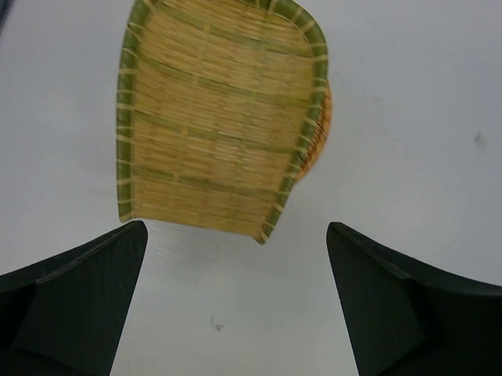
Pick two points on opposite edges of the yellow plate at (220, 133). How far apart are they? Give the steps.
True size ≈ 18.9 cm
Edge pixels: (116, 121), (327, 121)
Size in the image = 327 − 116 = 211 px
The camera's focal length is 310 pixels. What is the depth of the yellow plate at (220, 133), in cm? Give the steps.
Depth = focal length × true size ÷ size in the image = 310 × 18.9 ÷ 211 = 27.8 cm
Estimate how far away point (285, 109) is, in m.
0.276
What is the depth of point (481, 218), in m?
0.353
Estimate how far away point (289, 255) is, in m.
0.327
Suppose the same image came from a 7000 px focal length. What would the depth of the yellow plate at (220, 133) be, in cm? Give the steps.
Depth = focal length × true size ÷ size in the image = 7000 × 18.9 ÷ 211 = 627.0 cm
